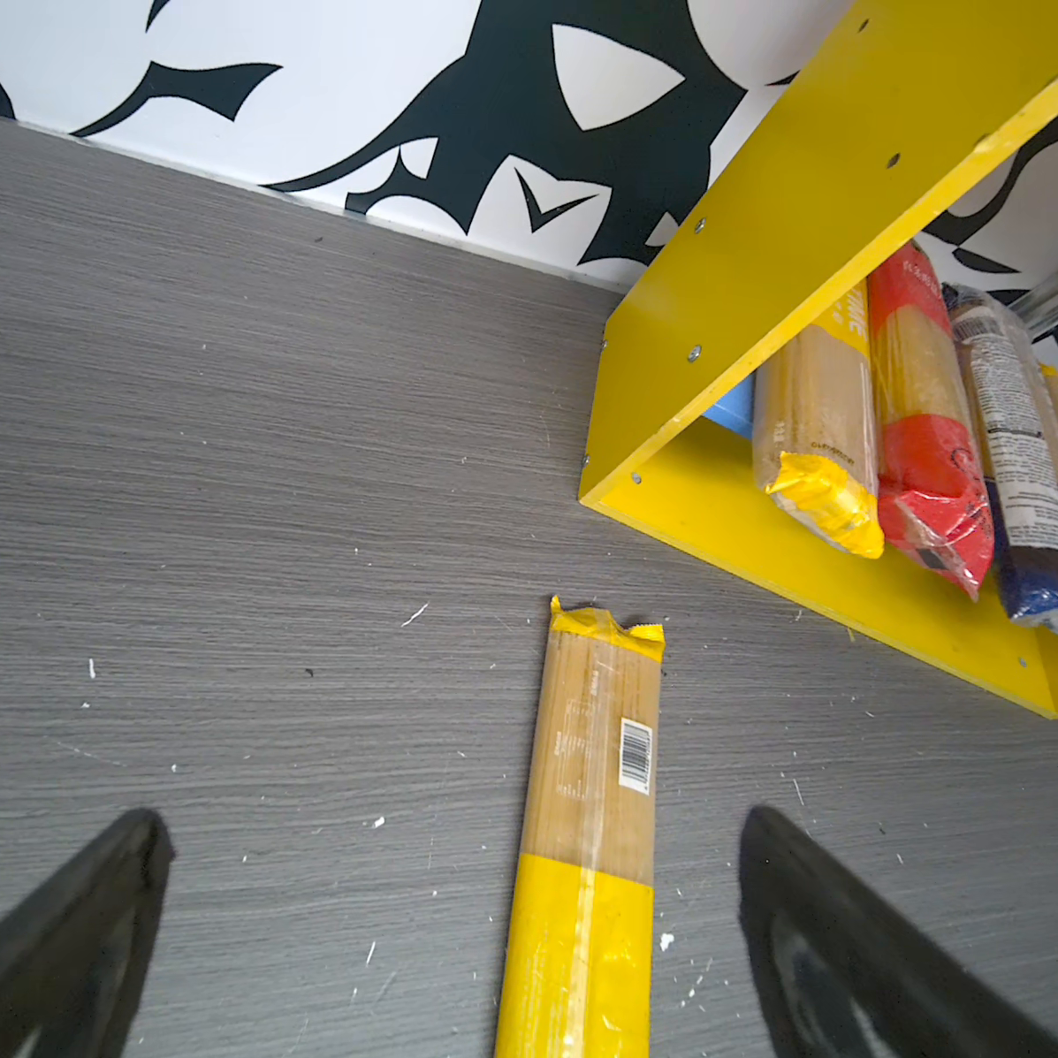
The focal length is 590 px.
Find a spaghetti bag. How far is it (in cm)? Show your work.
Position in the image: (815, 417)
Edges: (754, 428), (875, 420)
Size in pixels = sqrt((875 - 754)^2 + (428 - 420)^2) = 121 px
Real size ≈ 7.3 cm
Depth = focal length * real size / size in pixels = 590 * 7.3 / 121 = 35.6 cm
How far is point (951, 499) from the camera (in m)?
0.32
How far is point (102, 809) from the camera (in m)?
0.30
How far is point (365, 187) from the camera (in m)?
0.54
